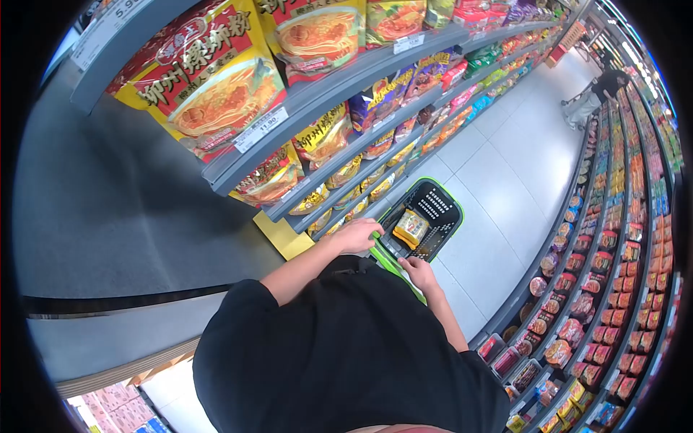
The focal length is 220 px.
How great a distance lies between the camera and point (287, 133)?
36.8 centimetres

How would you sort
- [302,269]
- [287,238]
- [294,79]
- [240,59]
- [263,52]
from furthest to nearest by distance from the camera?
[287,238], [302,269], [294,79], [263,52], [240,59]

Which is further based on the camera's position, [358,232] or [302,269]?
[358,232]

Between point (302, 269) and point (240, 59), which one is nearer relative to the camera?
point (240, 59)

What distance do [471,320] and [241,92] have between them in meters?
1.960

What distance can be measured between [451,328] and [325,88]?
626mm

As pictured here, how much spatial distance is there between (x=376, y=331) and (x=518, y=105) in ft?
9.787

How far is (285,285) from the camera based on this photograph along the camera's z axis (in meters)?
0.450

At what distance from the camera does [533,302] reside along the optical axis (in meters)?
1.363

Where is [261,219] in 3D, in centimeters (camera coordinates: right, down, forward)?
(-48.1, -0.5, 112.3)

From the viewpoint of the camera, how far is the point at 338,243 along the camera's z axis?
54.8 cm

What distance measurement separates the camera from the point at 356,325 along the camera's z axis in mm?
273

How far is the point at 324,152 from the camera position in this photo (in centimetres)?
54.5

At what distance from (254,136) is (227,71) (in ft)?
0.431

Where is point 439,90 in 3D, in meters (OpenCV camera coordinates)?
(0.349, -0.520, 0.724)

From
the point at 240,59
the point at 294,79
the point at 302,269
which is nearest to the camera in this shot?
the point at 240,59

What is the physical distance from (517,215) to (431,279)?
68.01 inches

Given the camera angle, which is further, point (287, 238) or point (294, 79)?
point (287, 238)

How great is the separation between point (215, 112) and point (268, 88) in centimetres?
10.5

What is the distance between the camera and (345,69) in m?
0.350

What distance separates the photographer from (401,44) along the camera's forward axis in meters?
0.352

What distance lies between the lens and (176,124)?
21.4 cm

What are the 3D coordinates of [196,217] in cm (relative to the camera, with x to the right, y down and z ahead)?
(-55.8, -1.2, 65.5)
